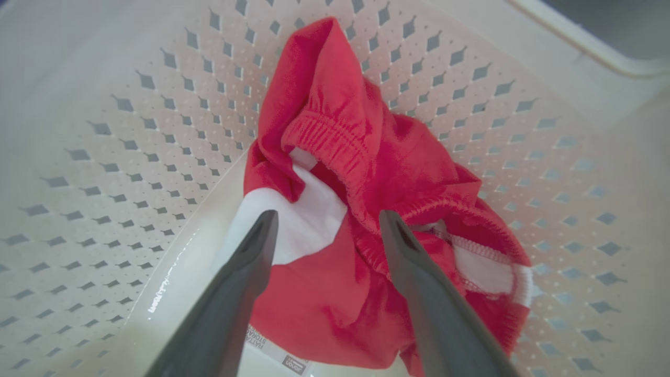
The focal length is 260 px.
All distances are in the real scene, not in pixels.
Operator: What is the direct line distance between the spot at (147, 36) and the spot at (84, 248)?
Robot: They're about 10.9 centimetres apart.
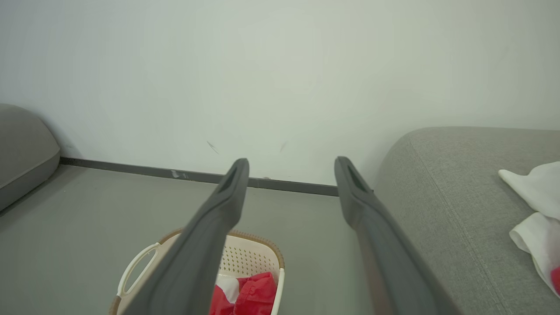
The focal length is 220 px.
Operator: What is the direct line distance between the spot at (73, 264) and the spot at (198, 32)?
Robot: They're about 73.3 centimetres apart.
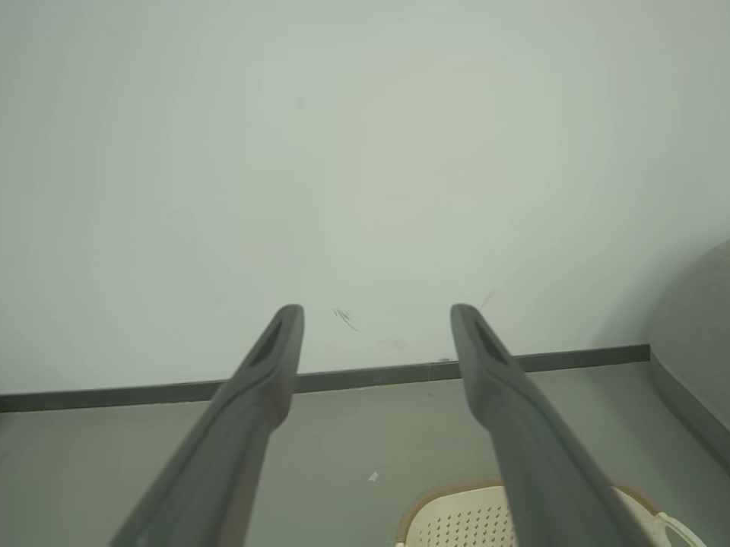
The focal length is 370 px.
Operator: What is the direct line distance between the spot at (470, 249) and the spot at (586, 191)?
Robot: They're about 19.7 centimetres apart.
